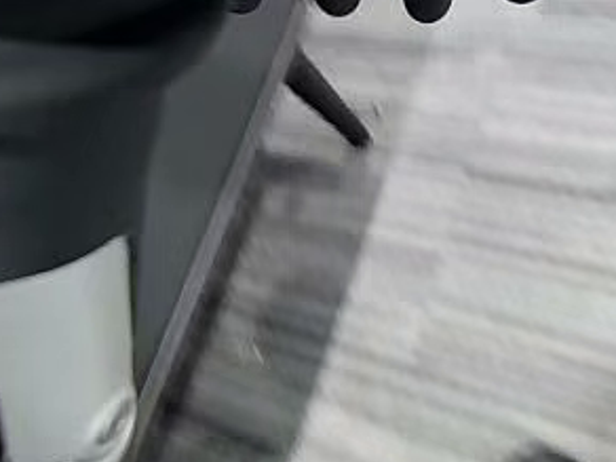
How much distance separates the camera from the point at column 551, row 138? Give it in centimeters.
65.3cm or so.
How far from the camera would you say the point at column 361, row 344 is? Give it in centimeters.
Roughly 68.6cm.
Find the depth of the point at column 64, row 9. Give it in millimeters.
59mm or so.
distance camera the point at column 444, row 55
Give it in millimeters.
It's roughly 741mm from the lens.
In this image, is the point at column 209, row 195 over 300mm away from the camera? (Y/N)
Y
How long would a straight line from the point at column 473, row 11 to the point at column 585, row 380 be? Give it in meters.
Roughly 0.421m.
